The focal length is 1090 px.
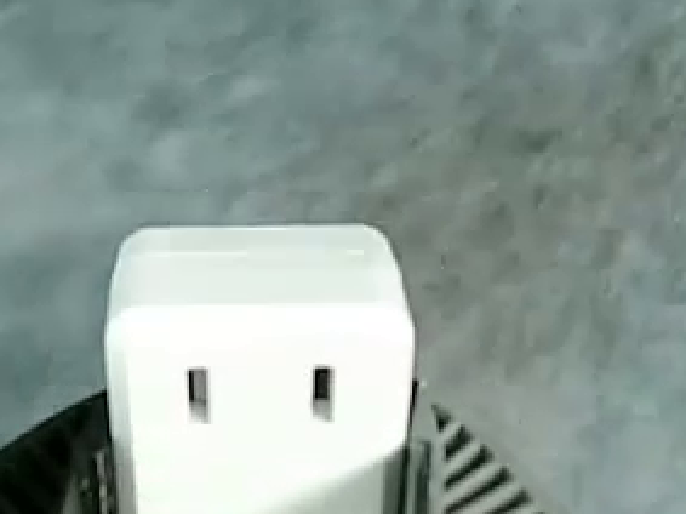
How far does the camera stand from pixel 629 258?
6.41 inches

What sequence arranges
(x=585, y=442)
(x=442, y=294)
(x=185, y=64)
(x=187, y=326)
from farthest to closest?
(x=585, y=442) > (x=442, y=294) > (x=185, y=64) > (x=187, y=326)

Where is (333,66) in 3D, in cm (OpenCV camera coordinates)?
(-0.1, -2.4, 13.7)

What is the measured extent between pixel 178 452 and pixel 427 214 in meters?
0.054

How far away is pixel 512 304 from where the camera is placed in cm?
16.2

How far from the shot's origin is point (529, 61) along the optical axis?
0.144 meters

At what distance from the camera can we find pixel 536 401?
0.172m

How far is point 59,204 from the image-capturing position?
136 mm

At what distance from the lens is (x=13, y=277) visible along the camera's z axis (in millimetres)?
139

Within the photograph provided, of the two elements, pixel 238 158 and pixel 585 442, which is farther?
pixel 585 442

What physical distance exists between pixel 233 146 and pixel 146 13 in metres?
0.021

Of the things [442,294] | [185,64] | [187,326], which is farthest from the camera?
[442,294]

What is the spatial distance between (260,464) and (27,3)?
0.058 metres

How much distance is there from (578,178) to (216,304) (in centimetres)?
6.6

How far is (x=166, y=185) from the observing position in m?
0.138

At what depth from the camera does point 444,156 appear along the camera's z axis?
5.79 inches

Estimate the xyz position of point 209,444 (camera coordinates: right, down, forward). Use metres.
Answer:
(-0.014, 0.020, 0.113)

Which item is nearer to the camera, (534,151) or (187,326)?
(187,326)

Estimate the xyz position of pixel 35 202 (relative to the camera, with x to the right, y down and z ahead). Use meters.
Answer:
(-0.039, -0.007, 0.135)

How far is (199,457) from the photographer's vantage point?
0.373ft

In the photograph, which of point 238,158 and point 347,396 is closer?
point 347,396

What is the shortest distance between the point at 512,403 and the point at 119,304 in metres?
0.081

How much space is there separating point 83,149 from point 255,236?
0.030m
